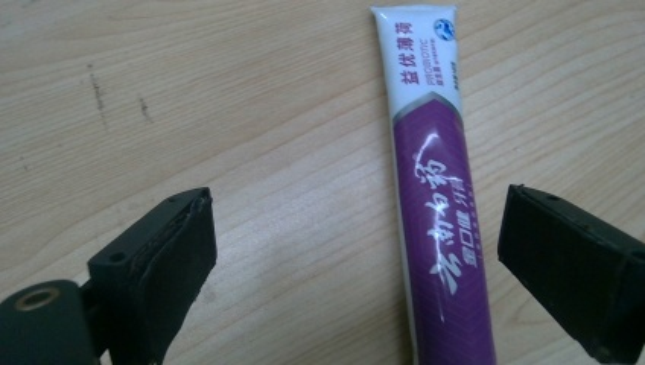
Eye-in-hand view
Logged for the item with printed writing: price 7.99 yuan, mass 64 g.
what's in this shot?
A purple and white tube with Chinese writing, apparently toothpaste, lying on a light wood-grain surface with black gripper jaws on either side.
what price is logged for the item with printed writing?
The logged price is 7.99 yuan.
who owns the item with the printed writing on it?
Can't tell who owns it from the photo.
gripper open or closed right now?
It's open.
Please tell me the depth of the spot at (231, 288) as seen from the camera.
5.7 inches
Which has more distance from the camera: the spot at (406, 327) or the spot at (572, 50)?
the spot at (572, 50)
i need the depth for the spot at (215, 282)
5.7 inches
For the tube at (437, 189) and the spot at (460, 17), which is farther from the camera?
the spot at (460, 17)
